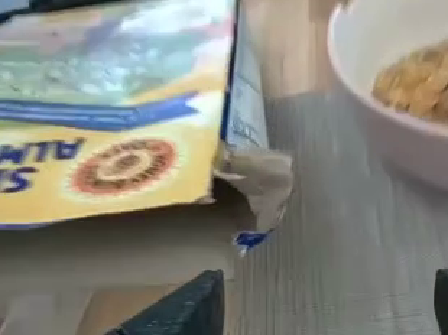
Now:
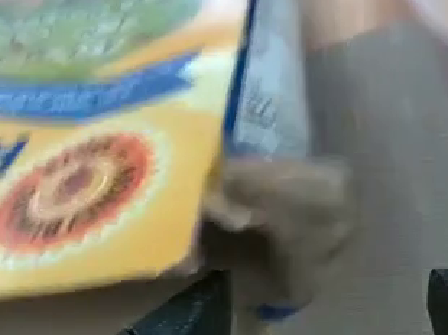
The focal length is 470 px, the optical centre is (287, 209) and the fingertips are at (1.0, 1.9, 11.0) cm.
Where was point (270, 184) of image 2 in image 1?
[250, 162]
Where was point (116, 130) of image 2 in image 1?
[148, 136]
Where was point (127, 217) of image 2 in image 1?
[167, 178]
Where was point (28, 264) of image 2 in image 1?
[107, 200]
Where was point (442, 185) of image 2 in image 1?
[358, 198]
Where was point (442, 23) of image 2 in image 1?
[359, 88]
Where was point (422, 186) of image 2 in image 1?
[344, 199]
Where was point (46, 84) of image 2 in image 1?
[87, 106]
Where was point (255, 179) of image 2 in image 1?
[241, 159]
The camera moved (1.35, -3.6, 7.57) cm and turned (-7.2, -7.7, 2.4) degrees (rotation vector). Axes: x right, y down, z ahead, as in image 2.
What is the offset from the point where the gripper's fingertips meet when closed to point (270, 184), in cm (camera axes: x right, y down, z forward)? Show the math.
Match in image 1: (250, 162)
Lens distortion: small
With the camera's turn undone = (250, 162) rotated by (7.2, 7.7, -2.4) degrees = (310, 102)
Disparity in y = 102 - 184 = -82 px
Pixels from centre = 102 - 209 = -107 px
Depth = (focal length · move down - pixels from centre · move ahead) / disparity = (470 · (-3.6) - (-107) · 7.57) / (-82) = (-1692 - (-809.99)) / (-82) = -882.01 / (-82) = 10.8 cm
Right of the camera = (x - centre x) · depth / focal length = (270 - 287) · 10.8 / 470 = -0.4 cm
Down from the camera = (y - centre y) · depth / focal length = (184 - 209) · 10.8 / 470 = -0.6 cm
Offset = (right, down, depth) - fingertips = (-0.4, -0.6, 10.8) - (1.0, 1.9, 11.0) = (-1.4, -2.5, -0.2) cm
Between the fingers? no
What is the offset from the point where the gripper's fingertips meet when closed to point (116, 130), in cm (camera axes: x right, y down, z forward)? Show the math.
Match in image 1: (148, 136)
Lens distortion: small
With the camera's turn undone = (148, 136) rotated by (7.2, 7.7, -2.4) degrees = (208, 82)
Disparity in x = 208 - 116 = 92 px
Pixels from centre = 208 - 287 = -79 px
Depth = (focal length · move right - pixels from centre · move ahead) / disparity = (470 · 1.35 - (-79) · 7.57) / 92 = (634.5 - (-598.03)) / 92 = 1232.53 / 92 = 13.4 cm
Right of the camera = (x - centre x) · depth / focal length = (116 - 287) · 13.4 / 470 = -4.9 cm
Down from the camera = (y - centre y) · depth / focal length = (130 - 209) · 13.4 / 470 = -2.3 cm
Offset = (right, down, depth) - fingertips = (-4.9, -2.3, 13.4) - (1.0, 1.9, 11.0) = (-5.9, -4.2, 2.4) cm
Between the fingers? no
